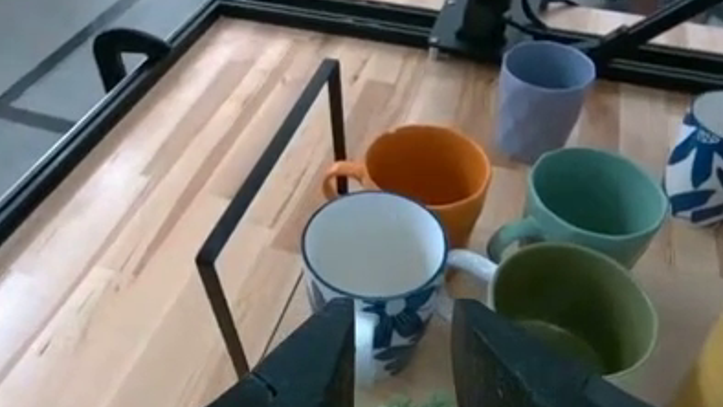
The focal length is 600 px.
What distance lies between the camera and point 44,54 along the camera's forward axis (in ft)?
8.020

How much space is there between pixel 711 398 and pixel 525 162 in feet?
1.162

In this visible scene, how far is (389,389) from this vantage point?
395 mm

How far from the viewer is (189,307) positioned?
0.492 m

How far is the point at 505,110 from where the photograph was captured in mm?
605

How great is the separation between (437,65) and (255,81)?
0.757ft

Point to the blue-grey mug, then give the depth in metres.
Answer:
(544, 96), 0.558 metres

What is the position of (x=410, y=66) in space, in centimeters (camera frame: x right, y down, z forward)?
(6.2, -17.3, 76.3)

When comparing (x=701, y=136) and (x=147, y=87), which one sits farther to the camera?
(x=147, y=87)

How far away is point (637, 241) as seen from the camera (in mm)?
367

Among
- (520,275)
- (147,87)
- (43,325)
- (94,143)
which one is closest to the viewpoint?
(520,275)

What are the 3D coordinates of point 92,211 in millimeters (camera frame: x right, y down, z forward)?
(-260, 8, 571)

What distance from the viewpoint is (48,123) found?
83.09 inches

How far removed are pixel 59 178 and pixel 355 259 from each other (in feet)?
1.310

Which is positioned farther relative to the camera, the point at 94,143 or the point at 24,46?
the point at 24,46

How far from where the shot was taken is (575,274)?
1.231ft

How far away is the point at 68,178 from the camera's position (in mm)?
605

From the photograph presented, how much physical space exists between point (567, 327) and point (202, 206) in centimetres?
35.3
